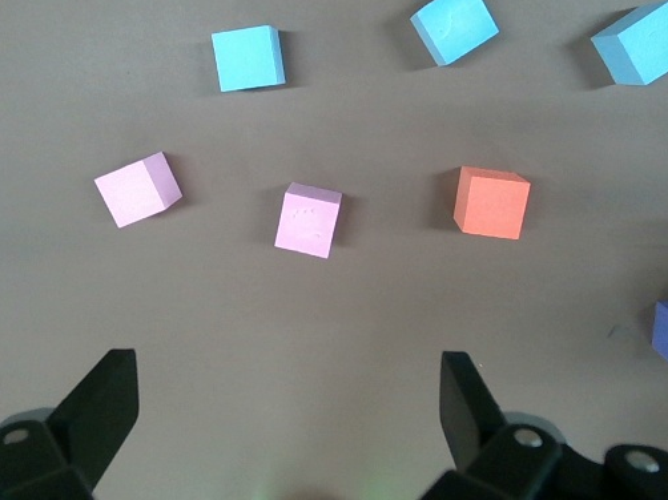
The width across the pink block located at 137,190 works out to 0.079m.
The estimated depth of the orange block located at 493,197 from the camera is 0.534m.
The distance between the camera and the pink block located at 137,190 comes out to 0.562m.
